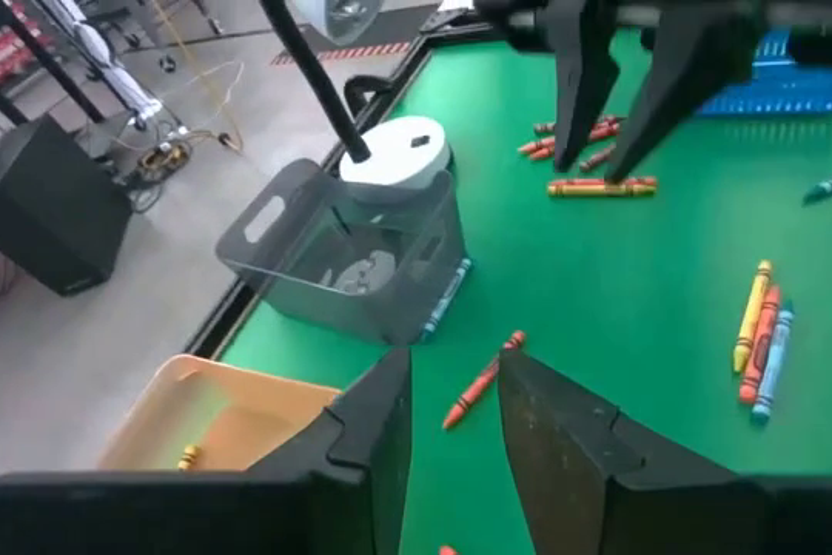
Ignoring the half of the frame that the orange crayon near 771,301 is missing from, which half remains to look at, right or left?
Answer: Right
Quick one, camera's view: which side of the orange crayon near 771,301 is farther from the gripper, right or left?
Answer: Right
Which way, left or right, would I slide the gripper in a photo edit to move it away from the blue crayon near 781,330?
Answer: Left
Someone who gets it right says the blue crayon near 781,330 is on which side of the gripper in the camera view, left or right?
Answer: Right
